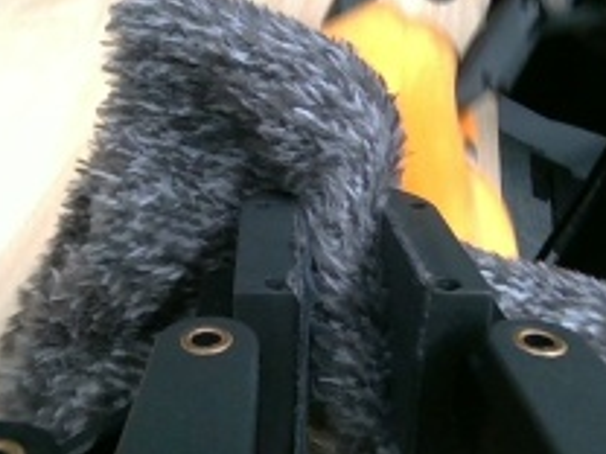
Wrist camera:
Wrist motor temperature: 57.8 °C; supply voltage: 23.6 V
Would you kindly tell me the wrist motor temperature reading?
The wrist motor temperature reading is 57.8 °C.
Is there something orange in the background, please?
Yes, there is.
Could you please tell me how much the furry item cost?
Sorry, the photo can't show its price.
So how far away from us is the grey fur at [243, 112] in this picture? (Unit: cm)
8.4
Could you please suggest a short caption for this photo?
Gripper holding fluffy grey material
